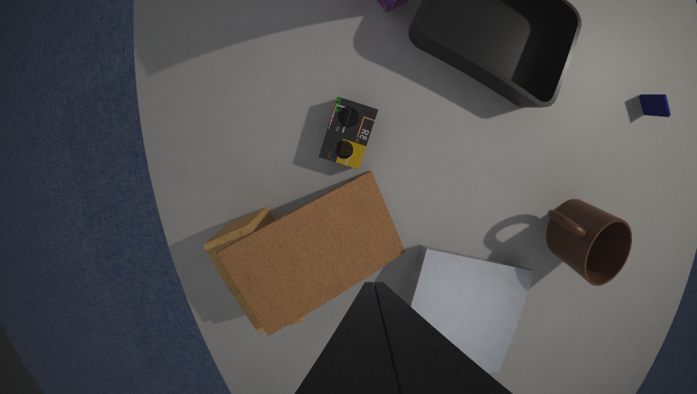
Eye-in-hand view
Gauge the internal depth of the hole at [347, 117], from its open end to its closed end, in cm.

2.3

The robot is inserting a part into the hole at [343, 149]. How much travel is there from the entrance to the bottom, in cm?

2.3

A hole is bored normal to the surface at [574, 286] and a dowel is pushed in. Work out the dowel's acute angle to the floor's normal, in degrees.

0

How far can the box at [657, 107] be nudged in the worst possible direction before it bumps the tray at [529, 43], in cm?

16.6

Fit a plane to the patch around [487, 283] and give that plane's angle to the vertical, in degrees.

74

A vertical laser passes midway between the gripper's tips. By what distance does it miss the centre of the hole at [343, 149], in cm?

5.1

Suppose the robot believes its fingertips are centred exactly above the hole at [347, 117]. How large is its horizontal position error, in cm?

7.9

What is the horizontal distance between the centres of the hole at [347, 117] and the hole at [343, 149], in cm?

3.2

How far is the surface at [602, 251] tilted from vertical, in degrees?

0

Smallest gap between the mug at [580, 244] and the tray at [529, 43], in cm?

11.2

